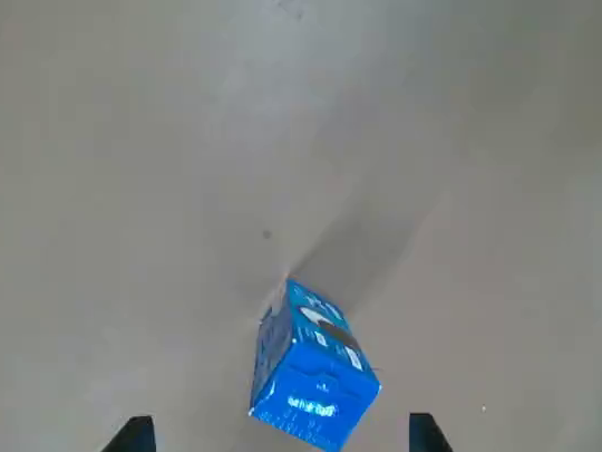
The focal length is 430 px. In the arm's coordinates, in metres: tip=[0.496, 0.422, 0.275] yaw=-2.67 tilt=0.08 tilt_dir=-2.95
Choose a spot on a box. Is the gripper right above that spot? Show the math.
Box: at (316, 384)
Going straight down, the gripper lands at: (281, 318)
Error right in the image ≈ 0.018 m
Error up in the image ≈ -0.026 m
Image right, in the arm's axes = (cos(yaw), sin(yaw)) = (cos(-2.67), sin(-2.67)) = (-0.891, -0.454)
Image up, in the arm's axes = (-sin(yaw), cos(yaw)) = (0.454, -0.891)
Move = error right × image right + error up × image up = 0.018 × (-0.891, -0.454) + (-0.026) × (0.454, -0.891) = (-0.028, 0.015) m
New position = tip + move = (0.496, 0.422) + (-0.028, 0.015) = (0.468, 0.437) m
Distance to move = √((-0.028)² + 0.015²) = 0.032 m
Lined up (within 0.02 m)? 0.032 ≥ 0.02, so no
